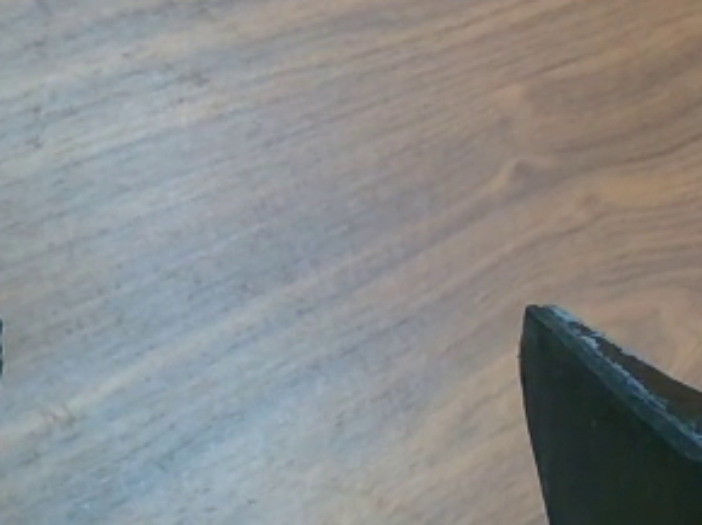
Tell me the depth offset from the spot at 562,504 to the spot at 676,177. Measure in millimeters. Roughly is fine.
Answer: By about 257 millimetres.
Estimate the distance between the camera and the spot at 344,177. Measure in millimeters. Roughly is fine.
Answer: 314 millimetres, roughly.
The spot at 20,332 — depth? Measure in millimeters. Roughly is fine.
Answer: Its depth is about 265 millimetres.
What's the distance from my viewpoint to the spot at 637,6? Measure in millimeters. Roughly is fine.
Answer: About 379 millimetres.
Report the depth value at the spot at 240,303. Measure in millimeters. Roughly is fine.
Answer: That's 296 millimetres.
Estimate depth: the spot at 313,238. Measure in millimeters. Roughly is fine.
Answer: Around 308 millimetres.
